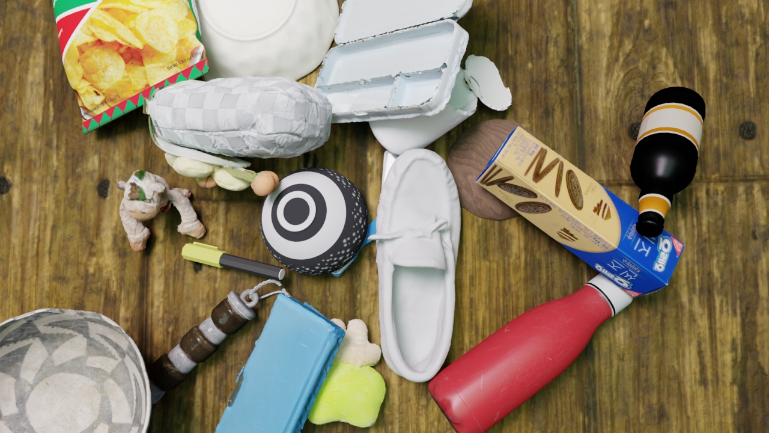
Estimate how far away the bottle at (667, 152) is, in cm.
55.5
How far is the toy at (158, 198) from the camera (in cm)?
60.1
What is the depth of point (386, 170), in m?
0.62
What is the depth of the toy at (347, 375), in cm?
60.2
